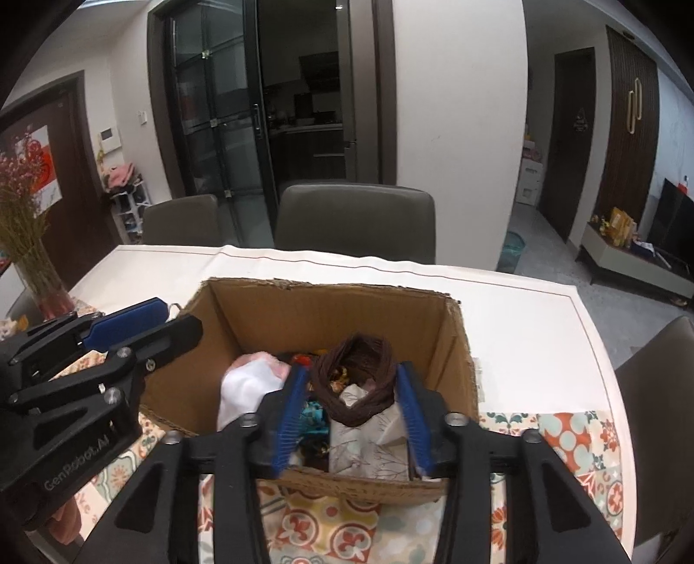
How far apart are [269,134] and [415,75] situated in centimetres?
87.7

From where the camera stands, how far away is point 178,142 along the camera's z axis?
132.8 cm

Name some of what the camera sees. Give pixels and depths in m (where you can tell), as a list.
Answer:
- table [521,330]: 0.361 m
- brown cardboard box [278,313]: 0.249 m
- pale printed cloth [360,443]: 0.191 m
- dark brown yarn coil [354,382]
- white cloth [247,386]: 0.190 m

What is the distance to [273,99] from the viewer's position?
9.176 ft

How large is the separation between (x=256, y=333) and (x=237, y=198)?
5.393 feet

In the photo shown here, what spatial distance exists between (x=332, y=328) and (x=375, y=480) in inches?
6.23

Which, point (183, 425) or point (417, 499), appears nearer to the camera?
point (417, 499)

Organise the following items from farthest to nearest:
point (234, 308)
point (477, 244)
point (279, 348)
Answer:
1. point (477, 244)
2. point (279, 348)
3. point (234, 308)

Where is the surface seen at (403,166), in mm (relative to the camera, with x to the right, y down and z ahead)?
(245, -622, 1134)

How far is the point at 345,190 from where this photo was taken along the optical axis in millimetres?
561

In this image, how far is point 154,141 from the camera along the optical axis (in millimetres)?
1228

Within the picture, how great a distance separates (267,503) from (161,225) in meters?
0.827

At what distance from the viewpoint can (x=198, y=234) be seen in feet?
2.142

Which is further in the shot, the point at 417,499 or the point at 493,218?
the point at 493,218

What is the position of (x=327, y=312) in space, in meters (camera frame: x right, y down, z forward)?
(-0.021, 0.012, 0.238)

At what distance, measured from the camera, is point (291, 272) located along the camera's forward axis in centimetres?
50.4

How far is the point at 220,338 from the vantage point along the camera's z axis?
26.2 cm

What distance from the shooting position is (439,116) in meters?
0.922
